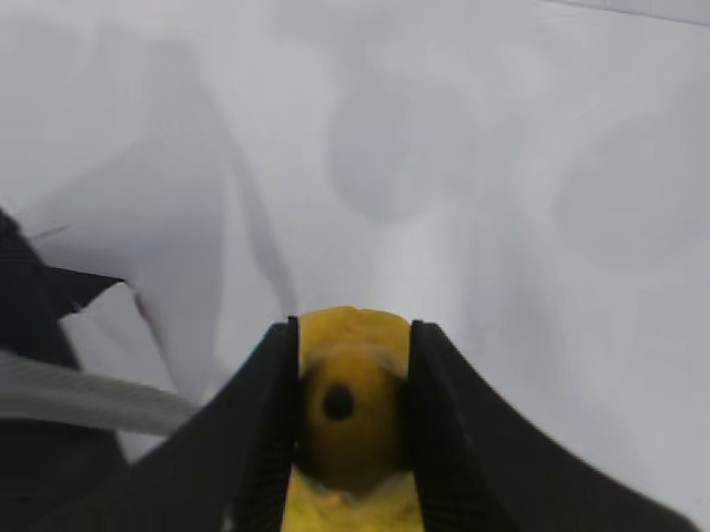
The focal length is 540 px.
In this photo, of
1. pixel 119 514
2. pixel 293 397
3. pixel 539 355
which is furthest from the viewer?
pixel 539 355

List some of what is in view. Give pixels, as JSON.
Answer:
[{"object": "pear", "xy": [353, 413]}]

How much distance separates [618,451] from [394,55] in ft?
0.906

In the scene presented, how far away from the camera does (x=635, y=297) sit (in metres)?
0.321

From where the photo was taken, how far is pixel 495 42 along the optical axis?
0.359 meters

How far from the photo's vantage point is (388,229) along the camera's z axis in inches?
13.53

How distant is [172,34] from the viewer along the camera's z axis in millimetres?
383

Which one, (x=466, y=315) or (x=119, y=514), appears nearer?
(x=119, y=514)

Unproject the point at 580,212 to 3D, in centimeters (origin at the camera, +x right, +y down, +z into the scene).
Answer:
(13.6, -2.1, 33.3)

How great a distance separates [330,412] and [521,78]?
309mm

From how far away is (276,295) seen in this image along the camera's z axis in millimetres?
344

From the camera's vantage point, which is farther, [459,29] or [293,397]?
[459,29]

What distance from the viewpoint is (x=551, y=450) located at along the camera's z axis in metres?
0.073

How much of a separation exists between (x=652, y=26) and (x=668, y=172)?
0.318 feet

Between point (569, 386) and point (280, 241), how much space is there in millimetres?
195

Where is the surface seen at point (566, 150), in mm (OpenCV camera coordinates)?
(130, -60, 341)

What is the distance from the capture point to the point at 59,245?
0.364m

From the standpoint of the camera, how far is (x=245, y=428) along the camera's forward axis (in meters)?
0.078
